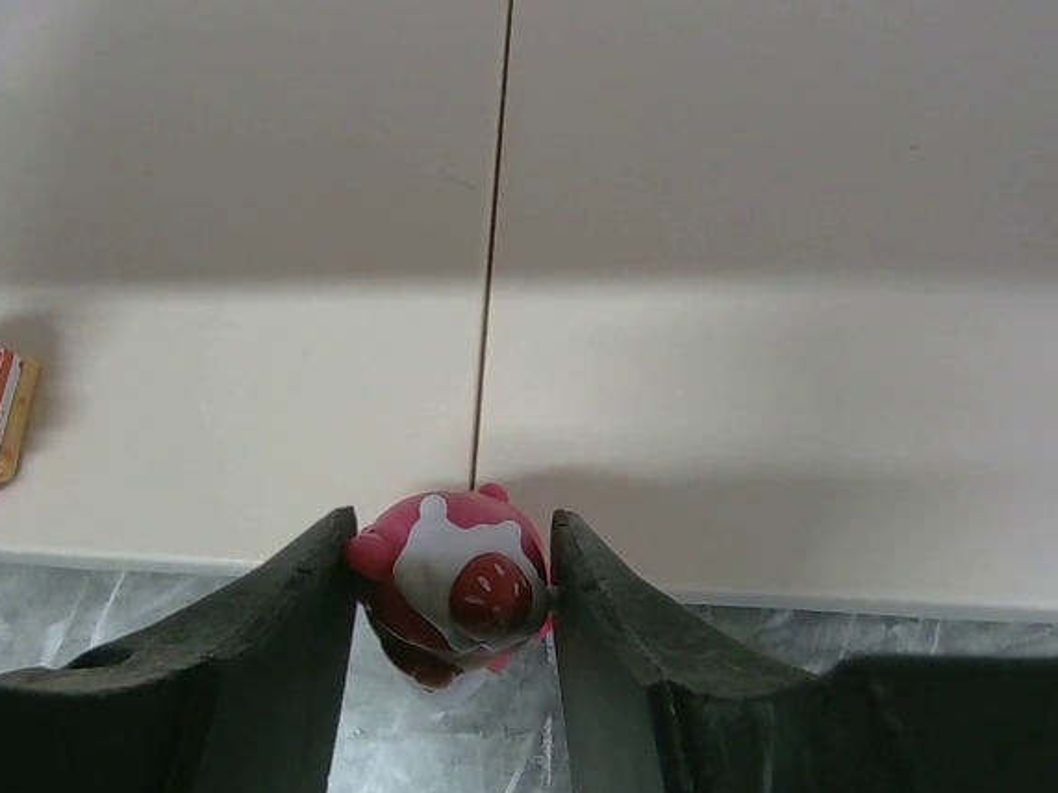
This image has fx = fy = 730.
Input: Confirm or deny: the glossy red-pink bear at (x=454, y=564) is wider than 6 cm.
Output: no
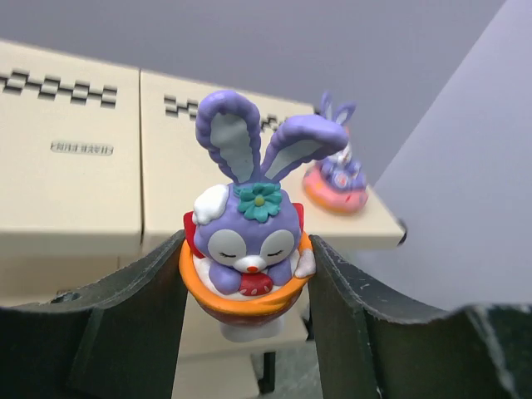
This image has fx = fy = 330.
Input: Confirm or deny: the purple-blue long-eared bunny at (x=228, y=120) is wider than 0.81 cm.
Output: yes
